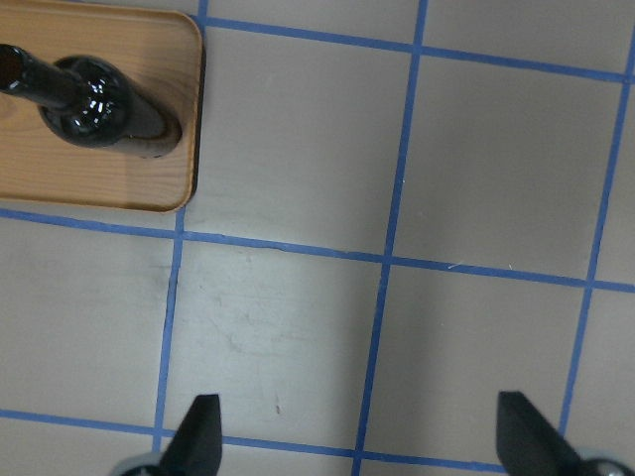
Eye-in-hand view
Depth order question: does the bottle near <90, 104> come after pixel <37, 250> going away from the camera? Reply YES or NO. NO
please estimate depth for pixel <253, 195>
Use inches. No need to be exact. about 21 inches
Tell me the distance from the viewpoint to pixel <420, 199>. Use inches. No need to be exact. about 21 inches
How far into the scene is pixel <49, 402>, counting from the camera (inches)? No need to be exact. about 21 inches
